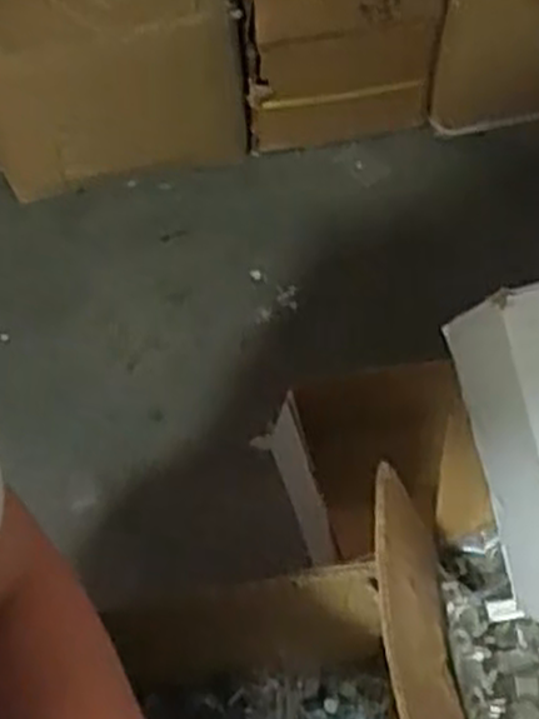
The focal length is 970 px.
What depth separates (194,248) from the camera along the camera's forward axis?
171.1 centimetres

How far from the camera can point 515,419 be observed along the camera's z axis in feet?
1.892

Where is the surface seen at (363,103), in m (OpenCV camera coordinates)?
(0.165, -0.452, 1.694)

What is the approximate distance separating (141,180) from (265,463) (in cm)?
65.3

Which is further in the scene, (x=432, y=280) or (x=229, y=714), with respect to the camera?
(x=432, y=280)

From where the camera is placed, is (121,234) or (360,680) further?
(121,234)

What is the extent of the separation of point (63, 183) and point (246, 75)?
37.9 cm

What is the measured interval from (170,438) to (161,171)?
0.480 metres

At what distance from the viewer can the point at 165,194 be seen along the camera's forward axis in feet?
5.730

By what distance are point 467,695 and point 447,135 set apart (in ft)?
4.268

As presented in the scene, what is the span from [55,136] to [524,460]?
1242mm

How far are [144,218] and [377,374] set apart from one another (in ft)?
2.881

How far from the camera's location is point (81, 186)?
5.774 ft

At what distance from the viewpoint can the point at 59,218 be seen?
1.784 m

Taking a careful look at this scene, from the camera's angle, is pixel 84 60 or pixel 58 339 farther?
pixel 58 339

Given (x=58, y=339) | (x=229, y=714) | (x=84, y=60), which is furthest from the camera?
(x=58, y=339)

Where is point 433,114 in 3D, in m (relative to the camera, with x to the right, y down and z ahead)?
(0.293, -0.440, 1.732)

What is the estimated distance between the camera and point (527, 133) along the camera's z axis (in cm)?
176.9

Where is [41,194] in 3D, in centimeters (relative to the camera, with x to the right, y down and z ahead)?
(-41.7, -30.3, 173.1)

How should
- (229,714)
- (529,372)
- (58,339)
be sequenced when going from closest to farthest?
(529,372)
(229,714)
(58,339)

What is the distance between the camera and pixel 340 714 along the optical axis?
75.9cm

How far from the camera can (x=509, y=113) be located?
5.683 feet

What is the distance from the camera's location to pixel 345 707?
0.754m
